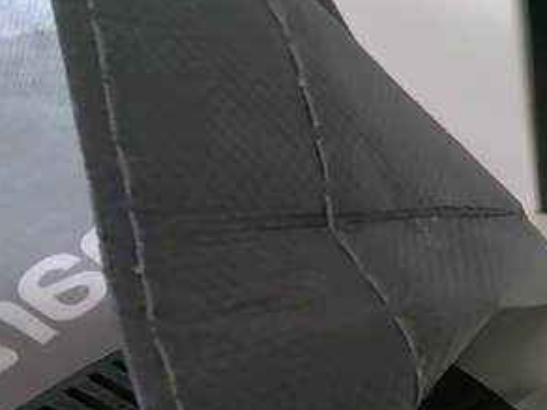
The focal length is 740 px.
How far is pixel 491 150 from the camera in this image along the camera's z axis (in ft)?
1.502

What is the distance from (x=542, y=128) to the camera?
1.371 feet

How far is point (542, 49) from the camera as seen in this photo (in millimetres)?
368

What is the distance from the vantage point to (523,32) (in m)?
0.364

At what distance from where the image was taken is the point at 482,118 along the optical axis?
435 millimetres

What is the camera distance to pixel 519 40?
0.370 metres
